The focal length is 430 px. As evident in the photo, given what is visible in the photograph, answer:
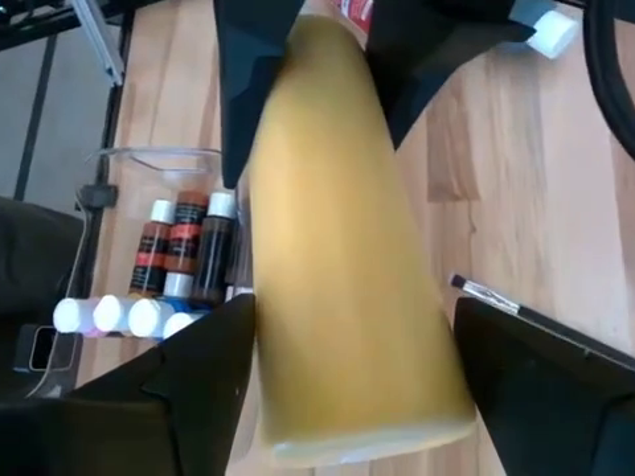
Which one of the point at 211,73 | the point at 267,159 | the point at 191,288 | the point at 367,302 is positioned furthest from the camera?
the point at 211,73

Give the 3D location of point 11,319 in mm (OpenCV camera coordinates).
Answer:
(-544, 145, 754)

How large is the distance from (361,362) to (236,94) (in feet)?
0.284

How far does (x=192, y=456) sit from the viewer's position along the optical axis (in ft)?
0.220

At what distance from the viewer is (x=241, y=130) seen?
0.451 feet

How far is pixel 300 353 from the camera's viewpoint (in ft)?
0.301

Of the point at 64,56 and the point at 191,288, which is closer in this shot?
the point at 191,288

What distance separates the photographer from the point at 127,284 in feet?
1.481

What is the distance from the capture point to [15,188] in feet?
6.251

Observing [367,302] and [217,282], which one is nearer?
[367,302]

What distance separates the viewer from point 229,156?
14.4 cm

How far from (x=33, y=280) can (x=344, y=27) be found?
803mm

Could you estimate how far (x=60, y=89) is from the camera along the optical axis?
195.4cm

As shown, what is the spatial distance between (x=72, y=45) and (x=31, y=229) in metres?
1.639

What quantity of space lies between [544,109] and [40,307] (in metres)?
0.853

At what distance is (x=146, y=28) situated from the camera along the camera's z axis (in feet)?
1.751

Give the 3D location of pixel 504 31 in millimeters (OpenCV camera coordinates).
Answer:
(53, -59, 121)
